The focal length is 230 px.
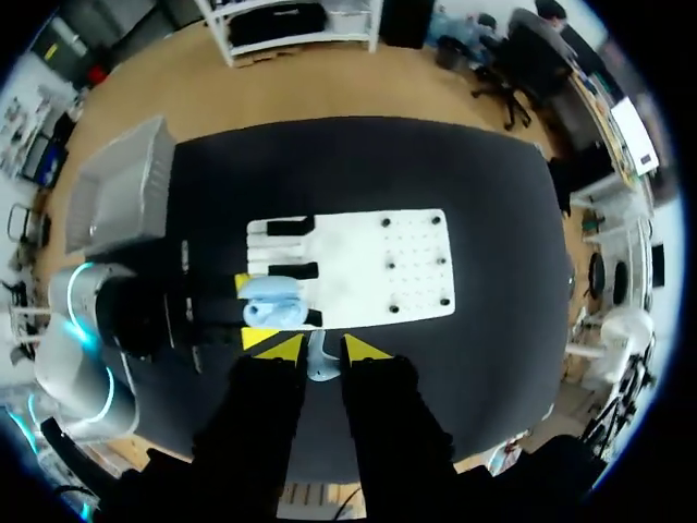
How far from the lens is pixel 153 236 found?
0.295 metres

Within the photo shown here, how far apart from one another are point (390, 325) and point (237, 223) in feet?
0.881

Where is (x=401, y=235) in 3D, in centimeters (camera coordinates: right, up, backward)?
(9.7, 2.7, -32.0)

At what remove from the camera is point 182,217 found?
1.077 feet

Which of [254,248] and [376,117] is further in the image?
[376,117]

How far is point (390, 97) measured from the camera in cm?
118.8

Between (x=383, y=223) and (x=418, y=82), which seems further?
(x=418, y=82)

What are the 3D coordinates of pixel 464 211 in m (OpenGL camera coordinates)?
(0.214, 0.070, -0.330)

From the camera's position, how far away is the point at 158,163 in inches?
11.49

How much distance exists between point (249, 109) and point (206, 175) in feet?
3.926

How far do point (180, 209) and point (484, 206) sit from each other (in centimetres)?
52.5

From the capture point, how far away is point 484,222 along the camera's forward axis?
1.075ft

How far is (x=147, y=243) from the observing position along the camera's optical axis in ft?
1.055

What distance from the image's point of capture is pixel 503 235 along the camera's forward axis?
1.066 ft

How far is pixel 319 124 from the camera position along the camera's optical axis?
35.2cm

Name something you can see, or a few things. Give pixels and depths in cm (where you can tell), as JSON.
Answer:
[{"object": "earbud", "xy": [317, 367]}, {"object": "case", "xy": [273, 302], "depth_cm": 17.4}]

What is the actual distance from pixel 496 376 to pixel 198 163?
0.658 meters

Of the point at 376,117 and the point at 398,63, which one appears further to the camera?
the point at 398,63
